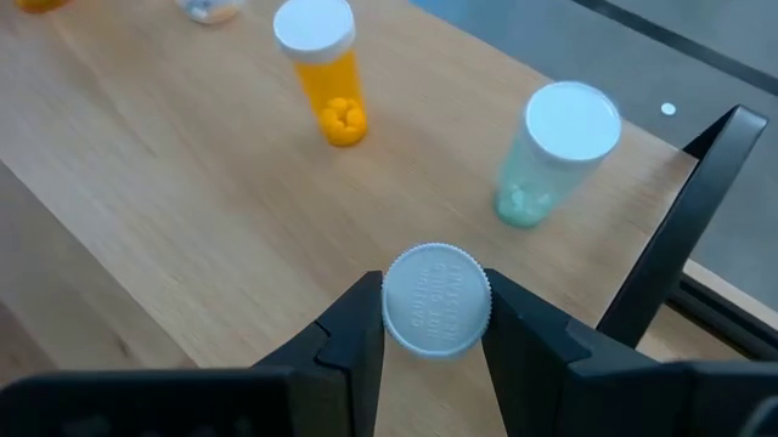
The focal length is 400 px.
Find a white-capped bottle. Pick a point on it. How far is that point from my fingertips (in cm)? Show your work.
Where the fingertips would meet: at (433, 287), depth ~ 10.9 cm
White-capped bottle: at (435, 299), depth ~ 9.2 cm
Ahead = object depth - fingertip depth = 9.2 - 10.9 = -1.7 cm
Right of the fingertips ~ -0.1 cm
Down from the fingertips ~ 0.0 cm
Total distance = sqrt(ahead**2 + right**2 + down**2) = sqrt((-1.7)**2 + (-0.1)**2 + 0.0**2) = 1.7 cm
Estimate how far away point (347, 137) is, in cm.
17.6
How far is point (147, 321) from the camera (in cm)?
30.2
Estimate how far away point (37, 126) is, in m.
0.20
